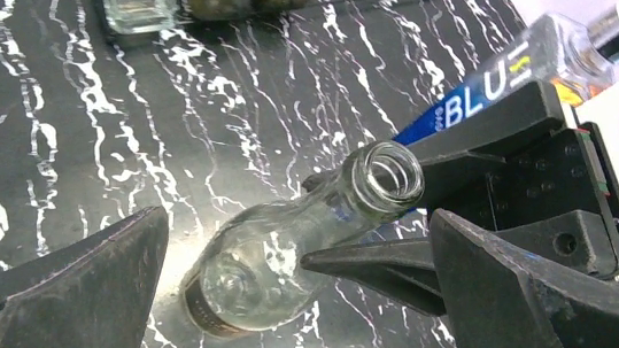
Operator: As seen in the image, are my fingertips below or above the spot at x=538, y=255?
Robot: Above.
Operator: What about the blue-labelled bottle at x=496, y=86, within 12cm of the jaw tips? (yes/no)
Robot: No.
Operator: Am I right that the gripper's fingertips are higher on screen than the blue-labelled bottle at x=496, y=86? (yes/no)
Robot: No.
